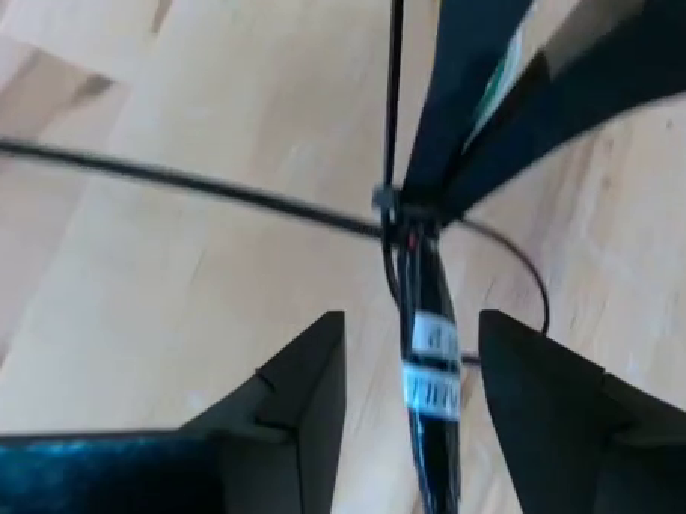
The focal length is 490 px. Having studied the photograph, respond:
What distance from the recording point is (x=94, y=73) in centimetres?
16.7

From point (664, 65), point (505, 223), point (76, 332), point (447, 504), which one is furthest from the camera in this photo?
point (505, 223)

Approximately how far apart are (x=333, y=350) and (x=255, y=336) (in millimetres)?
89

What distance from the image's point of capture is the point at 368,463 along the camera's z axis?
0.561 feet

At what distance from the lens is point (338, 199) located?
17.7 centimetres

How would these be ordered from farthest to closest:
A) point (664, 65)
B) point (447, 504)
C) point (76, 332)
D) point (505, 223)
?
point (505, 223) → point (76, 332) → point (447, 504) → point (664, 65)

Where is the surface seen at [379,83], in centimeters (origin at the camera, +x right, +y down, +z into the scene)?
(1.4, -6.5, 18.2)

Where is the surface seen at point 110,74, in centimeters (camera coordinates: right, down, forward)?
(-7.8, -6.1, 16.8)

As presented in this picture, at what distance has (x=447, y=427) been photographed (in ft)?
0.288

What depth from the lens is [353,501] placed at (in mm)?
169

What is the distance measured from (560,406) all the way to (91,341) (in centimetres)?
14.5

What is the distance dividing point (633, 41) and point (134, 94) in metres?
0.153

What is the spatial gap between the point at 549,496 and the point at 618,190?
0.160 metres

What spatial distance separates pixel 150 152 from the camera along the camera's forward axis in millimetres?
168

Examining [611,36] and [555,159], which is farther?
[555,159]

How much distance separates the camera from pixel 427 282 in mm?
91

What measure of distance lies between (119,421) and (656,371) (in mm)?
201

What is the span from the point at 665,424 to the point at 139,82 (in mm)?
175

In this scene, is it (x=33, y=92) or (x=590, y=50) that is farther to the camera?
(x=33, y=92)

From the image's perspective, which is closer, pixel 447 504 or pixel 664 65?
pixel 664 65

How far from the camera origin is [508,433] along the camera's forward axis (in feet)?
0.291

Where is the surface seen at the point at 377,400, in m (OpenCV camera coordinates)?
(0.013, 0.051, 0.173)

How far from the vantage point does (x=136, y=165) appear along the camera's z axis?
167 mm
